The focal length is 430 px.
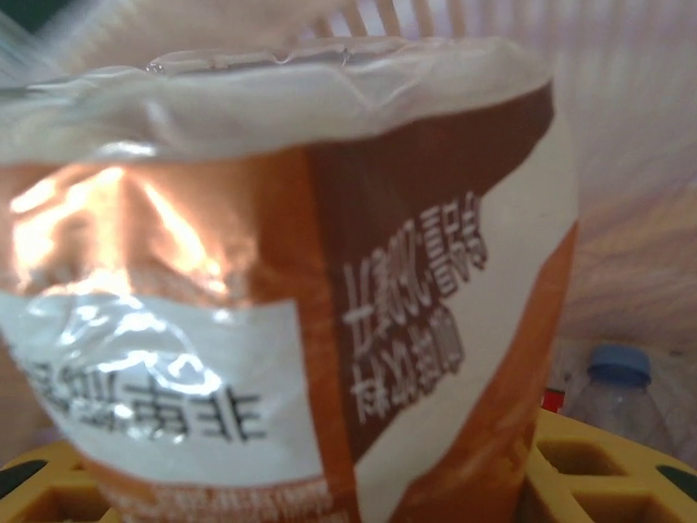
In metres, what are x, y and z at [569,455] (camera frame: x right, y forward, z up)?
(0.037, 0.071, -0.033)

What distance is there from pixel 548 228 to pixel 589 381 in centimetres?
25.4

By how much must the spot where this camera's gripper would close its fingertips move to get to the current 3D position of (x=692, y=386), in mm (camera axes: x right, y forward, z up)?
(208, 163, -43)

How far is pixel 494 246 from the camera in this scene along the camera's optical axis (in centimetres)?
6.2

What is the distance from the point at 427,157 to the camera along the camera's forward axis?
2.28 inches

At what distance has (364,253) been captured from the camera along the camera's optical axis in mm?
53

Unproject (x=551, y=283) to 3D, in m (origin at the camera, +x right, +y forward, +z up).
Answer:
(0.031, 0.065, -0.004)

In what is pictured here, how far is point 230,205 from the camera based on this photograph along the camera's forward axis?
4.9 cm

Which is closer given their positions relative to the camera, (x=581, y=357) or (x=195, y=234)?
(x=195, y=234)

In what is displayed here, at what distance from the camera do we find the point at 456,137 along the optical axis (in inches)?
2.36

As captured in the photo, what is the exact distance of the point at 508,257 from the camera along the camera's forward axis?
62 millimetres

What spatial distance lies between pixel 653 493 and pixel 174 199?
0.237 ft

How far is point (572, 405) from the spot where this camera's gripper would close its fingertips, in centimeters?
23.7

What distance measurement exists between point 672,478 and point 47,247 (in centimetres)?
8.8

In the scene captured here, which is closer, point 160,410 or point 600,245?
point 160,410

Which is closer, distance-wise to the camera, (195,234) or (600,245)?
(195,234)

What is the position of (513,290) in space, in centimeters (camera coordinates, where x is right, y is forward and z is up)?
(2.4, 6.2, -0.5)

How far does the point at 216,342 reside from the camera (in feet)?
0.162

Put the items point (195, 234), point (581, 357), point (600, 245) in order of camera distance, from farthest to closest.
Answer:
point (581, 357) > point (600, 245) > point (195, 234)

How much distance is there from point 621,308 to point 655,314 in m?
0.016

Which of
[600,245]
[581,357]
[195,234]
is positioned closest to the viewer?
[195,234]

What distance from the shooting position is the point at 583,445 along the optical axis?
0.231ft

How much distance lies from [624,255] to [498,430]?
123mm

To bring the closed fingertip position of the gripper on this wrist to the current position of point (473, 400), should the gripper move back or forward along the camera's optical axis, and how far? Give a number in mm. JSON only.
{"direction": "back", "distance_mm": 35}

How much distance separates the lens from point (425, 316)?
57 mm

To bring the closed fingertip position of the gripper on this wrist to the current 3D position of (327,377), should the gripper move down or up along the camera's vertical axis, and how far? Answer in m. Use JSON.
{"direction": "up", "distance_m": 0.020}

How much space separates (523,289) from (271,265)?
3.7 centimetres
